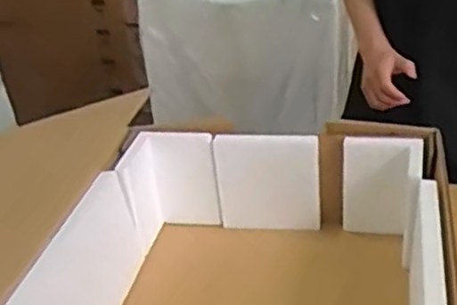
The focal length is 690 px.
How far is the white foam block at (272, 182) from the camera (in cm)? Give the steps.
Edges: (216, 181), (318, 181)
Physical span ~ 16.5 cm
Apparent span = 318 - 216 = 102 px
Depth = focal length * physical span / apparent span = 690 * 16.5 / 102 = 111.6 cm
